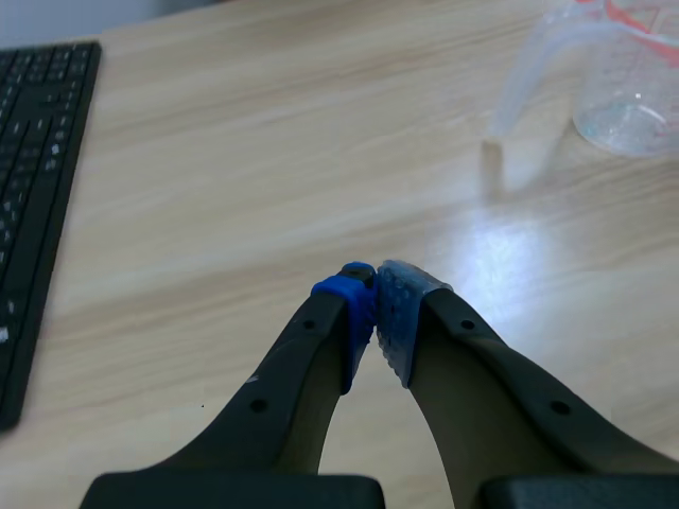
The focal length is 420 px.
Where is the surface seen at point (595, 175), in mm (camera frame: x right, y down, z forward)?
(170, -59, 278)

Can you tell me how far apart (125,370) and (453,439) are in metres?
0.20

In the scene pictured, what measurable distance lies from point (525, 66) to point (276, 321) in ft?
0.72

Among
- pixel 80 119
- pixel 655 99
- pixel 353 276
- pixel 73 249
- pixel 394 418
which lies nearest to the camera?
pixel 353 276

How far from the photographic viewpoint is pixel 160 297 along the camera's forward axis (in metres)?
0.25

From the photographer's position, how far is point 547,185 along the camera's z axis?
0.909 ft

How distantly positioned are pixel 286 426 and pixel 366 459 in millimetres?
143

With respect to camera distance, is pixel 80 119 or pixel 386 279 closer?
pixel 386 279

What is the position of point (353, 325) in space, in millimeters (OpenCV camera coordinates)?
(3, 16, 107)

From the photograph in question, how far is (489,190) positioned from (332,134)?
129 mm

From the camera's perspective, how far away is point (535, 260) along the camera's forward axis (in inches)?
9.61

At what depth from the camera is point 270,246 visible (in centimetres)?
26.8

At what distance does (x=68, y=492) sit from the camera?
0.630ft

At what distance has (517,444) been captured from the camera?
2.66 inches

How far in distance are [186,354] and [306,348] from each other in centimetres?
16.9

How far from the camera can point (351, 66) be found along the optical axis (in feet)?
1.26

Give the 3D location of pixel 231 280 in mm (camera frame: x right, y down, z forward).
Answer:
(-68, 11, 254)

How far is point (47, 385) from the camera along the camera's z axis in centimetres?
22.4

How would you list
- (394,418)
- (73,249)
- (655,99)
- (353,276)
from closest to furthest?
(353,276)
(394,418)
(655,99)
(73,249)

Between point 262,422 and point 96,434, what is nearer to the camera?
point 262,422

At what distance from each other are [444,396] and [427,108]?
0.29 meters

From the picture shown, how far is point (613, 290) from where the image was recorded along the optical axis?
0.23 meters
